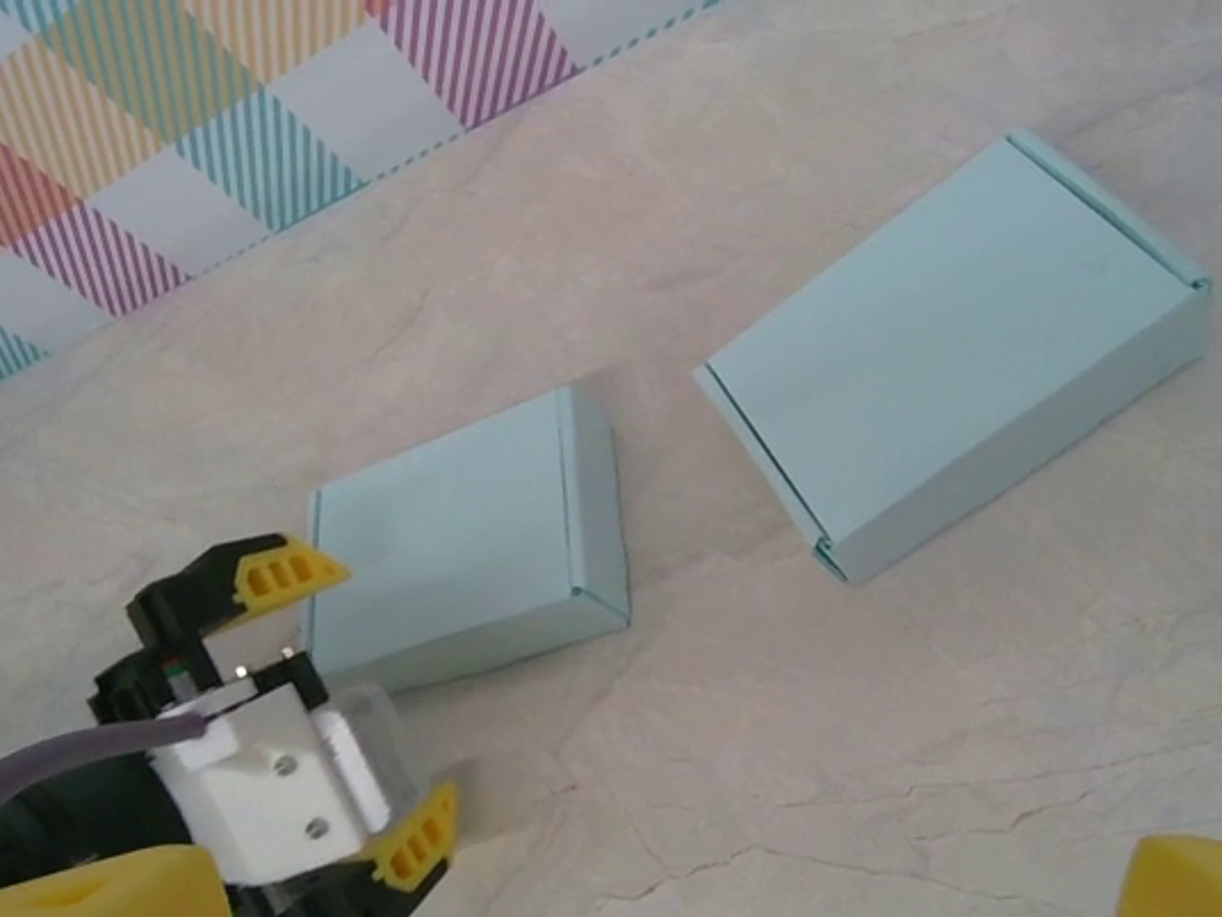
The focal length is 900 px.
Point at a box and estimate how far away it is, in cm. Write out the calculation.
Position in the image: (1013, 309)
Opposite edges: (770, 476), (1139, 220)
Apparent span = √((1139 - 770)² + (476 - 220)²) = 449 px
Actual span ≈ 15.1 cm
Depth = focal length × actual span / apparent span = 900 × 15.1 / 449 = 30.3 cm
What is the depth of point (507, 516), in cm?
38.6
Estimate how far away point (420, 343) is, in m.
0.519
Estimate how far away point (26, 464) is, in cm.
68.7
